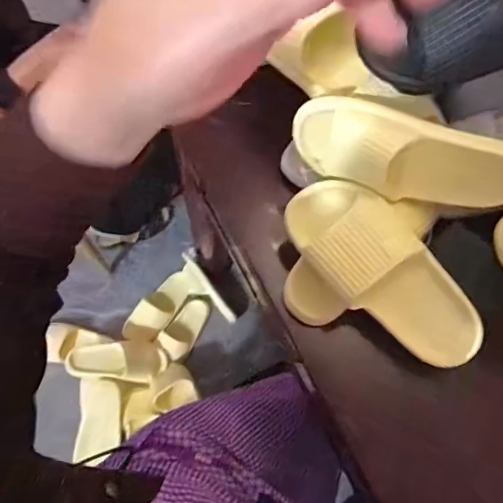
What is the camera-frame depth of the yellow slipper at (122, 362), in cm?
116.8
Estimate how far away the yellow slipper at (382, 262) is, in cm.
47.2
